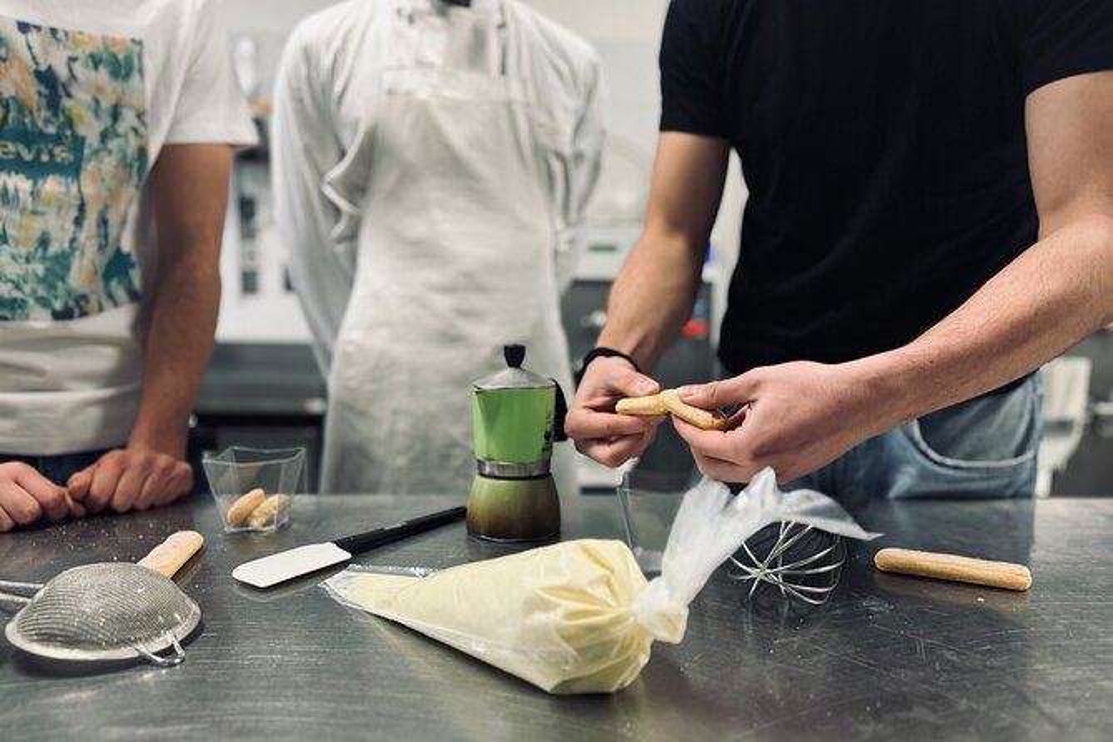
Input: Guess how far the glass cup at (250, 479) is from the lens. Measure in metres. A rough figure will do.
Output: Its depth is about 1.08 m.
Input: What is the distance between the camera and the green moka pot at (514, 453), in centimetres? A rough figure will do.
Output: The green moka pot at (514, 453) sits about 101 cm away.
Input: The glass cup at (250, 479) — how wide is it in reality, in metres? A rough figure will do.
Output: 0.08 m
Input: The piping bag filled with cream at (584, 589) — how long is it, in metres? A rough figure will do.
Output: I'd put the piping bag filled with cream at (584, 589) at 0.35 m.
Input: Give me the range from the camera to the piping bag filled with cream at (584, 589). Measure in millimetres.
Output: About 764 mm.
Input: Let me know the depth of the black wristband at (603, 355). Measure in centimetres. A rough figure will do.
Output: 114 cm from the camera.
